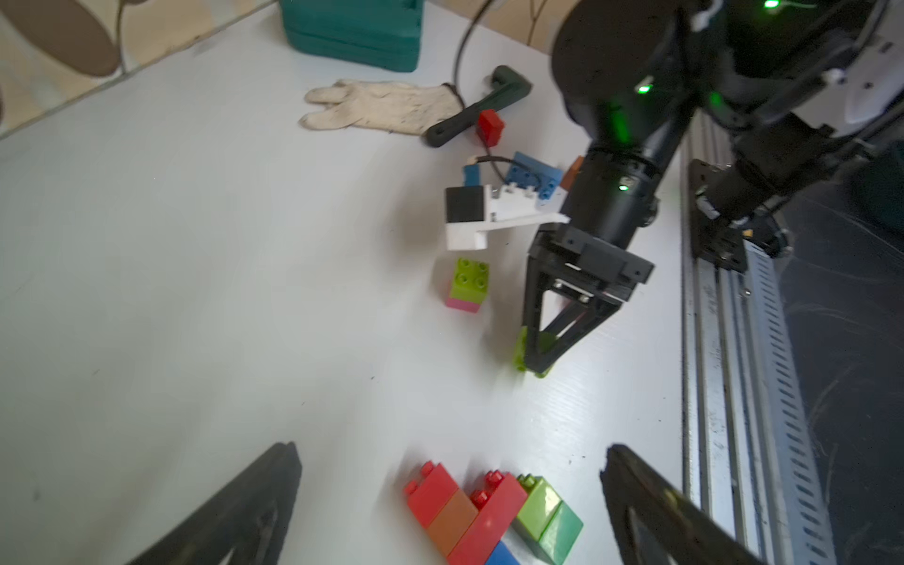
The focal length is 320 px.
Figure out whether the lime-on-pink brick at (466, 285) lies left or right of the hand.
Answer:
Right.
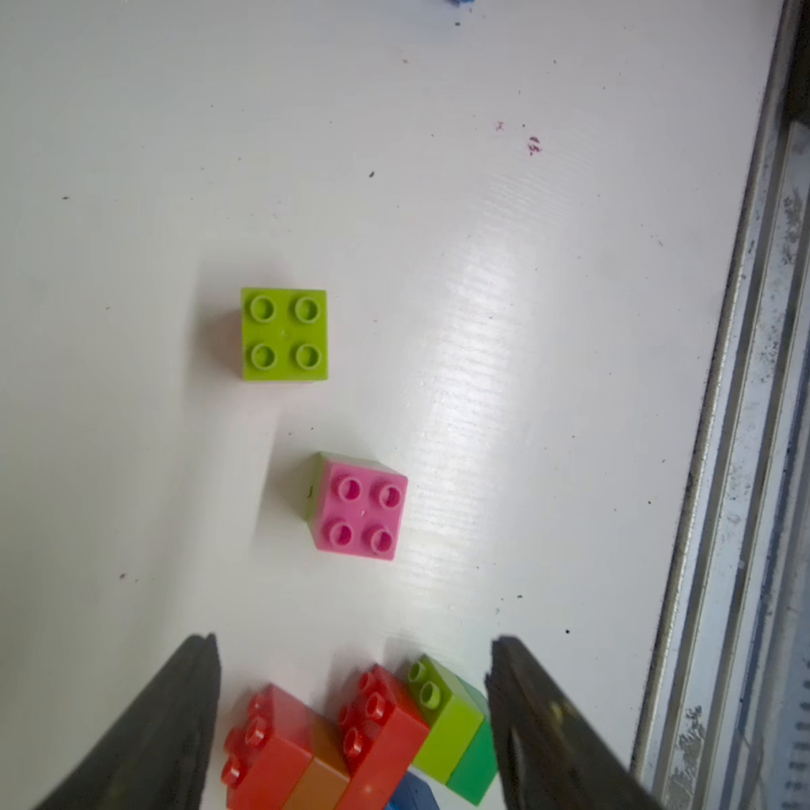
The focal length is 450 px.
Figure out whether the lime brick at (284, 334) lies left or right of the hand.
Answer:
Left.
